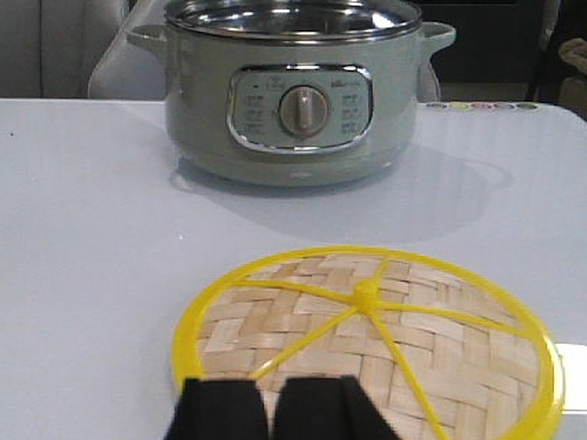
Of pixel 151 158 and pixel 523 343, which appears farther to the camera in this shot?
pixel 151 158

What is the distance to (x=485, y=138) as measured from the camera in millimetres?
773

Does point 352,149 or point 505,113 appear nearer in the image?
point 352,149

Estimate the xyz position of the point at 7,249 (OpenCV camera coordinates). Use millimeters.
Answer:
(-219, 23, 512)

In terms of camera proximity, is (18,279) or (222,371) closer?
(222,371)

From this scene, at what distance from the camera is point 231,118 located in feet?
1.863

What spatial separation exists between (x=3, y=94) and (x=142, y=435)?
136.8 cm

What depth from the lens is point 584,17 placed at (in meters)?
2.071

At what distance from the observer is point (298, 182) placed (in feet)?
1.953

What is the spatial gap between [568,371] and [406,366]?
0.120 metres

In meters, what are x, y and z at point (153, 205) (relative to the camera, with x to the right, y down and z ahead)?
(-0.123, -0.013, 0.590)

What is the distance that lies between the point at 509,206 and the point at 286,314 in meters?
0.304

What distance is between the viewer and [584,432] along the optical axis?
14.14 inches

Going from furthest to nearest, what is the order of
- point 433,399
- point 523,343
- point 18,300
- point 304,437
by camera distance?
point 18,300
point 523,343
point 433,399
point 304,437

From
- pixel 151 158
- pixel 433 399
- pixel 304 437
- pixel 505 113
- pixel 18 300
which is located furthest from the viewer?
pixel 505 113

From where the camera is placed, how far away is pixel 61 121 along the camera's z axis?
0.785m

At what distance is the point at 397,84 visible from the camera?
23.58 inches

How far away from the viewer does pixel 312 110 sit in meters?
0.555

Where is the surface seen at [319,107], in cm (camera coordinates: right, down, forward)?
(2.1, -9.1, 55.5)

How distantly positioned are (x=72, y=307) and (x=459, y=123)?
53.5cm

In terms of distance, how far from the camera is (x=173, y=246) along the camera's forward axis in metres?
0.525

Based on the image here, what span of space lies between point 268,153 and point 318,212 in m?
0.067

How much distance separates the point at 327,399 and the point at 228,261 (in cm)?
40.2
